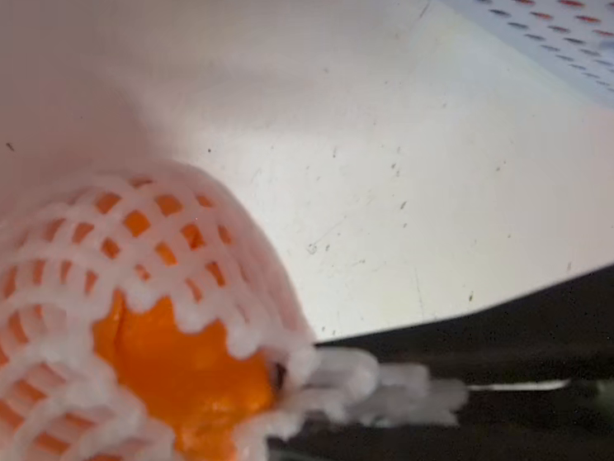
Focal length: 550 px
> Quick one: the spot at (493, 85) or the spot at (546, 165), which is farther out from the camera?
spot at (546, 165)
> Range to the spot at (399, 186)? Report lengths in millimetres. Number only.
247
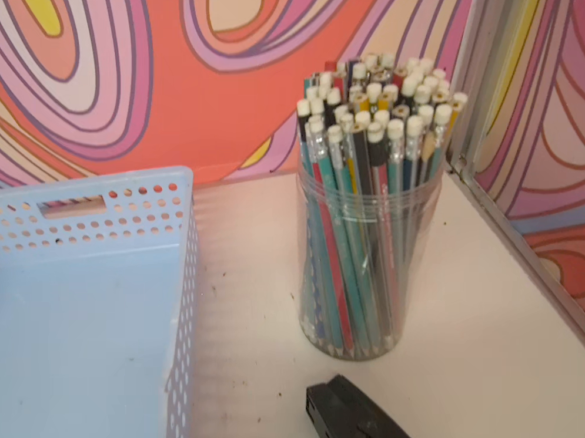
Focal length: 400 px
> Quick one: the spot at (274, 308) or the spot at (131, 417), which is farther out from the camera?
spot at (274, 308)
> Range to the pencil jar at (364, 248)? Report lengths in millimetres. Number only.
242
